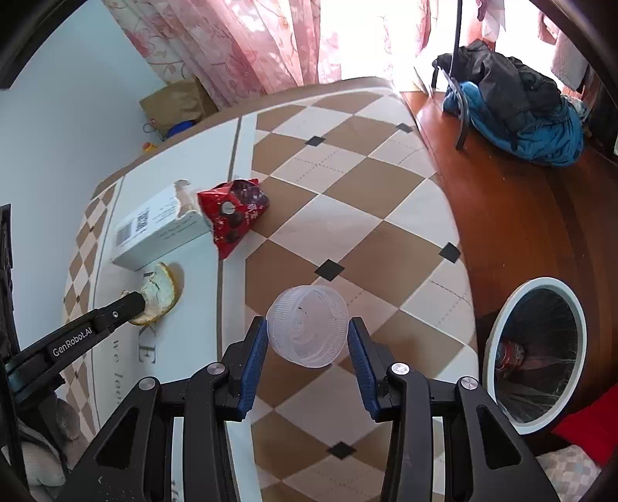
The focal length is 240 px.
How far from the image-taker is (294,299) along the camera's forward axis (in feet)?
0.46

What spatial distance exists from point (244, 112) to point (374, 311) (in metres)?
0.26

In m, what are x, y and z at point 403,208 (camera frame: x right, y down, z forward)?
(0.067, -0.038, 0.155)

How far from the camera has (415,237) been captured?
14.7 centimetres

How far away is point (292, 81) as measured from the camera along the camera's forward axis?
62.3 centimetres

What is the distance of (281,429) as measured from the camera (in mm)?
130

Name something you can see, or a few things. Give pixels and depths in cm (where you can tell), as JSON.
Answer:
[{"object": "white-rimmed trash bin", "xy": [535, 355]}, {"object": "checked tablecloth", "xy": [348, 216], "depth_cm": 16.3}, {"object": "wooden floor", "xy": [502, 201], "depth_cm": 54.1}, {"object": "clear plastic cup", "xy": [308, 325]}]

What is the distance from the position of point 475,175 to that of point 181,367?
85.6 cm

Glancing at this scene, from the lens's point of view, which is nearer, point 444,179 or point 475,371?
point 475,371

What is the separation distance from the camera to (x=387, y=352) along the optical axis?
86mm

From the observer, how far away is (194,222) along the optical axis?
0.577 ft

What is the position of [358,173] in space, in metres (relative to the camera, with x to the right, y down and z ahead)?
(0.040, -0.069, 0.172)

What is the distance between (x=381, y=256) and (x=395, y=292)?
25mm

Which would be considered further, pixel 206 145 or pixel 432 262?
pixel 206 145

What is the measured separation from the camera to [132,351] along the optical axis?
7.08 inches

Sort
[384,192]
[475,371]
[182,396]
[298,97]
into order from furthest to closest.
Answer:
[298,97] → [384,192] → [475,371] → [182,396]

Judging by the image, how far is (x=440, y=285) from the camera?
0.13 metres

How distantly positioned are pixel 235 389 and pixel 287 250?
0.366 ft
